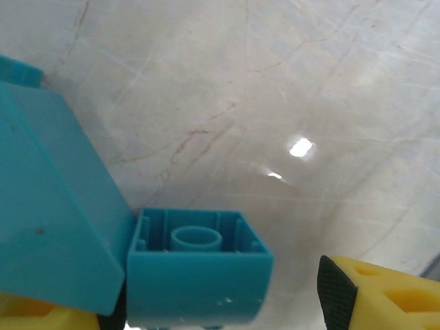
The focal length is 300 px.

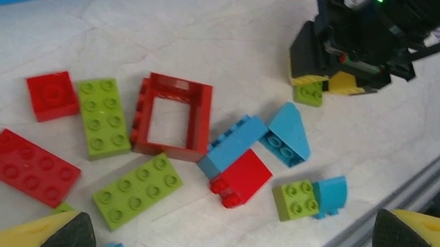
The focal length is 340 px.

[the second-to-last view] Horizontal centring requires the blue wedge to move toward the right.
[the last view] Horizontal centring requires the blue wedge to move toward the left.
